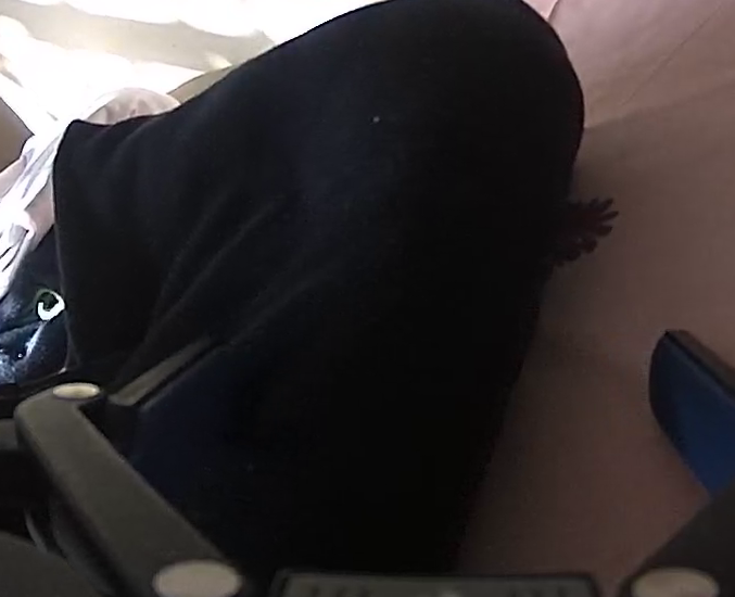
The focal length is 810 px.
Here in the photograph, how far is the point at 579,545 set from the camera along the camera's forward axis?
0.451ft

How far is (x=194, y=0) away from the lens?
0.55m

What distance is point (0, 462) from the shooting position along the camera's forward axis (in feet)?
0.28

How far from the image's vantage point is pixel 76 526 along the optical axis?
0.240 feet

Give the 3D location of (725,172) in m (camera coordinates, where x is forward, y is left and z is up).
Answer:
(0.177, -0.084, 0.028)

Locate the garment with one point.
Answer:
[345,246]

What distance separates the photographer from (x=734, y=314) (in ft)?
0.49

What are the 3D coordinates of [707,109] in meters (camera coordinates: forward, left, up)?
(0.199, -0.090, 0.049)

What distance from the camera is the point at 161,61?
0.61 m

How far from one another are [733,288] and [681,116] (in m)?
0.07

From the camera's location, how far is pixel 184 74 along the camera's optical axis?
0.61m

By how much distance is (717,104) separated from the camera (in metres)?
0.20
